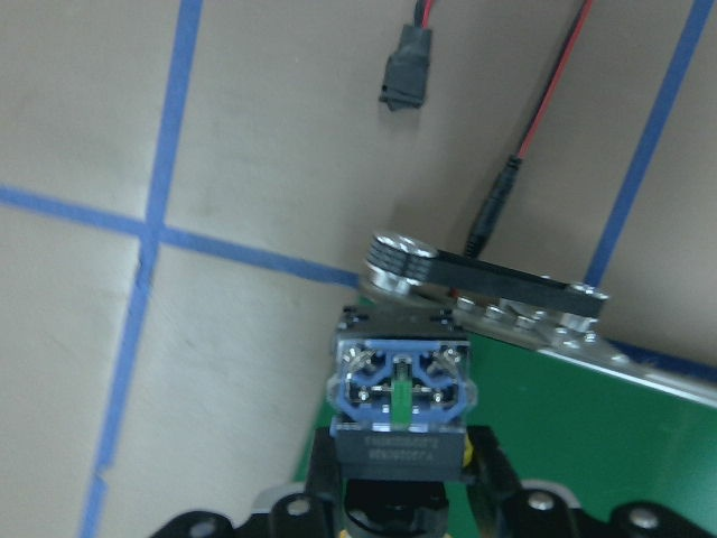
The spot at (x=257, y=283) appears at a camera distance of 11.2 inches.
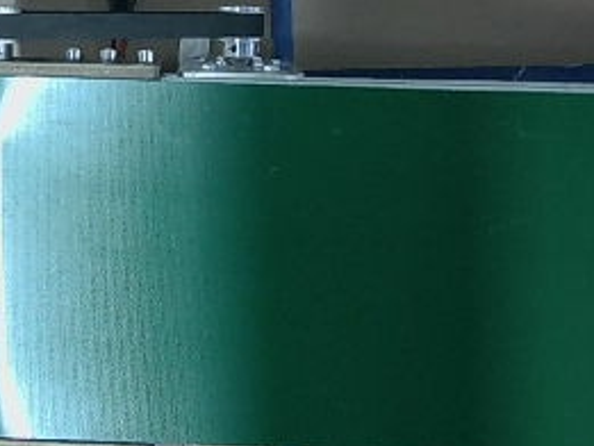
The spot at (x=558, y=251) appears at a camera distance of 16.9 inches.
